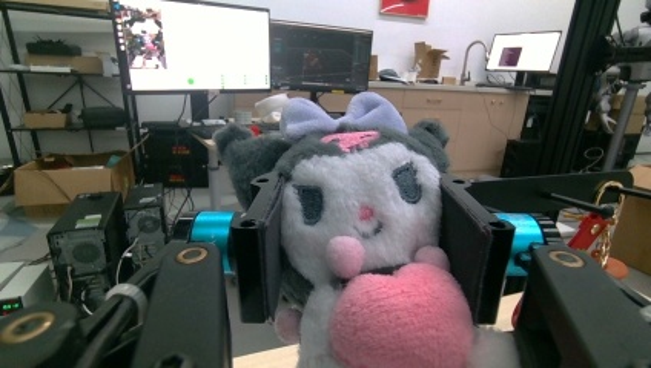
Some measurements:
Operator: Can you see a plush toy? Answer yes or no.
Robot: yes
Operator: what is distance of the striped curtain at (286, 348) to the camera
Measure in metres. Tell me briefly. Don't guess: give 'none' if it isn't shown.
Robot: none
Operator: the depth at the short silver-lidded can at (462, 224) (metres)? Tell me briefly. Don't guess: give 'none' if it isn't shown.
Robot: none
